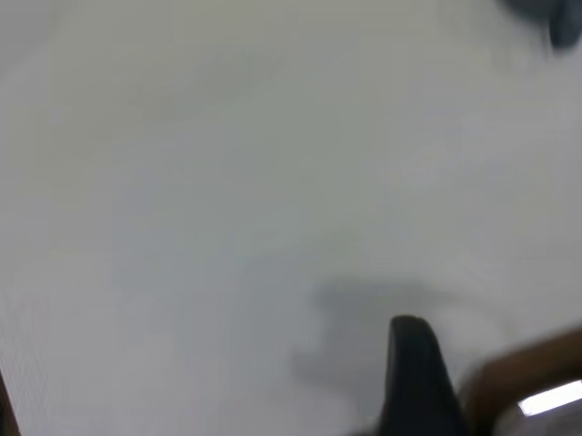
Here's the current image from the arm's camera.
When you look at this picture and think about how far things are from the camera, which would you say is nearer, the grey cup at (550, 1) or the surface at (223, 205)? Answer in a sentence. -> Out of the grey cup at (550, 1) and the surface at (223, 205), closest to the camera is the grey cup at (550, 1).
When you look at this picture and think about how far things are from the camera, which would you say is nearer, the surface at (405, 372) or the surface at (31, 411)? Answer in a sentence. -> Out of the surface at (405, 372) and the surface at (31, 411), closest to the camera is the surface at (405, 372).
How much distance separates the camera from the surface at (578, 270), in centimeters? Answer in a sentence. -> The distance from the camera to the surface at (578, 270) is 50.9 cm.
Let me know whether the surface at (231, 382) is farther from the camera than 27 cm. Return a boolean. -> true
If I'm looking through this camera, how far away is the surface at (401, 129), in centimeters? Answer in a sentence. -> The photo places the surface at (401, 129) at a depth of 54.9 cm.
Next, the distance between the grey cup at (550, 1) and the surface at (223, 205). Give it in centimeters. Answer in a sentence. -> distance from the grey cup at (550, 1) to the surface at (223, 205) is roughly 33.1 cm
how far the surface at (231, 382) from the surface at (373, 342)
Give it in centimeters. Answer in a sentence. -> Measured point to point, the surface at (231, 382) and the surface at (373, 342) are 13.7 cm apart.
